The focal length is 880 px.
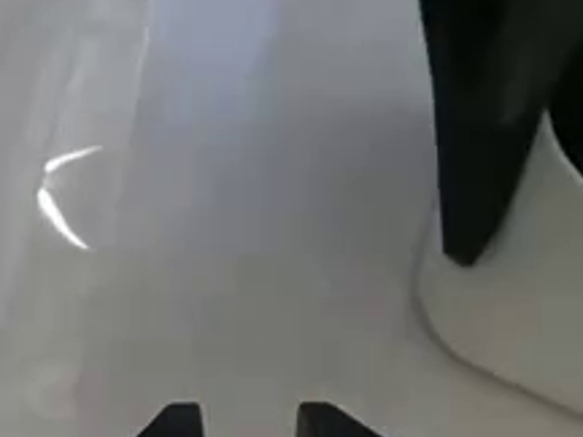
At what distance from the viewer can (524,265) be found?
233 mm

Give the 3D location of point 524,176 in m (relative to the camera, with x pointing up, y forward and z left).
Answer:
(0.009, 0.218, -0.055)

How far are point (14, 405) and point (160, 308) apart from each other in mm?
50

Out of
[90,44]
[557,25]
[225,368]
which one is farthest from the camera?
[90,44]

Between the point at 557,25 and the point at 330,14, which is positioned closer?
the point at 557,25

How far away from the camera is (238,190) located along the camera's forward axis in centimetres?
28.0

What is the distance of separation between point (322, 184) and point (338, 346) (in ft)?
0.20

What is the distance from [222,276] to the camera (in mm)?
259

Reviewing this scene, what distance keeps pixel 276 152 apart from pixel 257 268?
48 millimetres

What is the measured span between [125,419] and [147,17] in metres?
0.15

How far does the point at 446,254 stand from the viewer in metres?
0.23

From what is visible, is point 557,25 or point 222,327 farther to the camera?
point 222,327

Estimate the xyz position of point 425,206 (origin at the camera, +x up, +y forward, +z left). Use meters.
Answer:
(0.003, 0.301, -0.043)

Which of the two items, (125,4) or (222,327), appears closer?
(222,327)

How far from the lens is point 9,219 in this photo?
0.810ft

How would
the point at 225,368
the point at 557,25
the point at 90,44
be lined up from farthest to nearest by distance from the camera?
1. the point at 90,44
2. the point at 225,368
3. the point at 557,25

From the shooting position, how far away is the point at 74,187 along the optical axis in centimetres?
26.1

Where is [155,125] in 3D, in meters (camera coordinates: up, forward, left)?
(0.030, 0.285, 0.045)

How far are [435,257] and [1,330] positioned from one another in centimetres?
12.4

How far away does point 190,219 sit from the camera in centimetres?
26.7

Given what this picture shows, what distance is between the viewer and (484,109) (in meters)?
0.20

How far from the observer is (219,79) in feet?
1.00

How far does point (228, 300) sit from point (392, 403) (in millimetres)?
55
